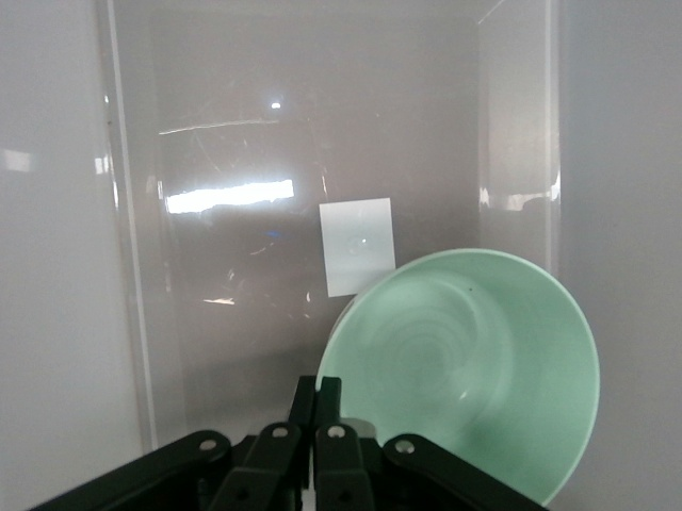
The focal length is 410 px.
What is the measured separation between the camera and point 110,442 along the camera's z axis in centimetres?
18.9

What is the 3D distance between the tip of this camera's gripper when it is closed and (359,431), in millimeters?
29

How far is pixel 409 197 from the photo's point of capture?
20.9 cm

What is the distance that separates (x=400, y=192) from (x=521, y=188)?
0.067 metres

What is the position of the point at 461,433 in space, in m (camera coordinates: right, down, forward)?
(0.058, 0.086, 0.203)

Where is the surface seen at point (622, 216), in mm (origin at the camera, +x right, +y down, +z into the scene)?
(129, -20, 190)

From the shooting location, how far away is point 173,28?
7.29 inches

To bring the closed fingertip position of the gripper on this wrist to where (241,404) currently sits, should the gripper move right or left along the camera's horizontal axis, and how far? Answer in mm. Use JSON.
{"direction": "left", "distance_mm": 41}

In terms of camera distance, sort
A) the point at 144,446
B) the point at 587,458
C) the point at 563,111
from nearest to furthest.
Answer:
the point at 144,446 < the point at 563,111 < the point at 587,458

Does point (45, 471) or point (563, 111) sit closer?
point (45, 471)

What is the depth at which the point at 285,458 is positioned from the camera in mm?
104

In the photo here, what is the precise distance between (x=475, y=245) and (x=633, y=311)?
0.079 metres

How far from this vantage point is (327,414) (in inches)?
5.17

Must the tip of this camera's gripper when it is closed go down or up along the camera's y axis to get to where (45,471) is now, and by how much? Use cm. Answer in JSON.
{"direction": "down", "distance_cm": 3.4}

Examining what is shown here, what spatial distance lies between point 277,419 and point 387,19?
20.5 cm

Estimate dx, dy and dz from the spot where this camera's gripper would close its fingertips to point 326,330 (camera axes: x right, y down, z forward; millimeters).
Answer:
(1, -27, 44)

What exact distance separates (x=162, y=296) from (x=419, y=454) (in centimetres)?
14.1

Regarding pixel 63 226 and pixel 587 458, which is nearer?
pixel 63 226

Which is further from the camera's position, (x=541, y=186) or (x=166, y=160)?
(x=541, y=186)

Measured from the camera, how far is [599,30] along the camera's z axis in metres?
0.194

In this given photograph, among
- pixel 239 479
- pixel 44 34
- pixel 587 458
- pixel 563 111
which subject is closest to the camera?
pixel 239 479

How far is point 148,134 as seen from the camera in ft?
0.614

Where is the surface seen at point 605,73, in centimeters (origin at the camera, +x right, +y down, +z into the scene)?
(12.3, -8.7, 19.2)

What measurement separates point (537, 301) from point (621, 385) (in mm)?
85

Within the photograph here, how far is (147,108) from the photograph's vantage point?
7.33 inches

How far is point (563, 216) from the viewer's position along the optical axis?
8.68 inches

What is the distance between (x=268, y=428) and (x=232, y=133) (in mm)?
135
